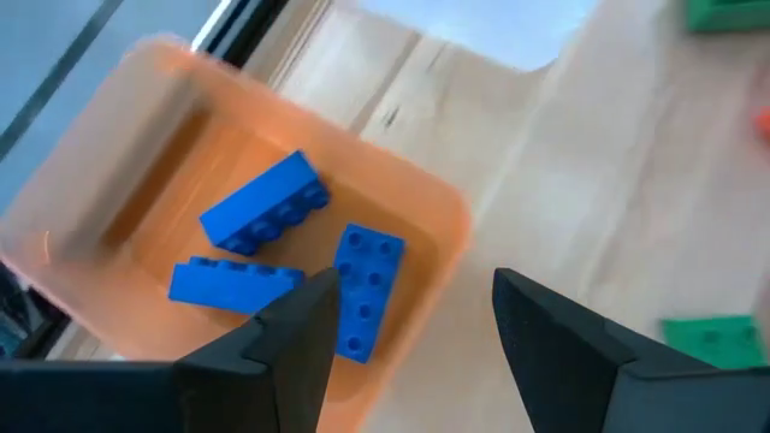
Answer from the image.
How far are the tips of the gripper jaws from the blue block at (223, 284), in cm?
12.1 cm
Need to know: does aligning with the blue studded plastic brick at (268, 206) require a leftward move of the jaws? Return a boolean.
True
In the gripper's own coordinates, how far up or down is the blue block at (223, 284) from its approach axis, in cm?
Down by 3.9 cm
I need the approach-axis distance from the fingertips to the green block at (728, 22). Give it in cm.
14.0 cm
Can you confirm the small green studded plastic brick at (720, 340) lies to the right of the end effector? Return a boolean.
True
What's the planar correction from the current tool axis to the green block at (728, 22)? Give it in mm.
Right by 176 mm, then up by 85 mm
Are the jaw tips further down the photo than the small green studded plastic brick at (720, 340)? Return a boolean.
False
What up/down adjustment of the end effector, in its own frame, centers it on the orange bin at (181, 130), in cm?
Up by 2.6 cm
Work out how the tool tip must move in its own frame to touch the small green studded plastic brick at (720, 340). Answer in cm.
Right by 13.6 cm, then down by 5.2 cm, then forward by 4.5 cm
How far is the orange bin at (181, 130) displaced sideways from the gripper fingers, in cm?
Left by 13.7 cm
